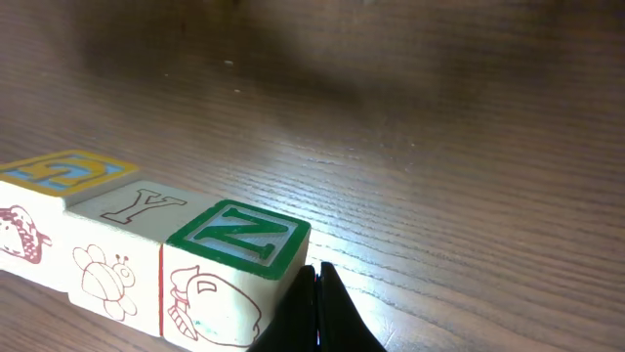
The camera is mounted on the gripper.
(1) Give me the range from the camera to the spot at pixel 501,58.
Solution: 15.6cm
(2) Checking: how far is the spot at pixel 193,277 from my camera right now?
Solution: 8.0cm
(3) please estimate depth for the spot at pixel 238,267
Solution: 7.6cm
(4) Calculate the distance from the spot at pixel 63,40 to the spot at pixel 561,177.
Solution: 31.5cm
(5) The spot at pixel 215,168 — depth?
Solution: 20.1cm
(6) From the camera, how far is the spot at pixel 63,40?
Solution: 21.7cm
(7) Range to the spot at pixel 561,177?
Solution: 15.6cm
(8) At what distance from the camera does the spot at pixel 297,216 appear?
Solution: 19.2cm
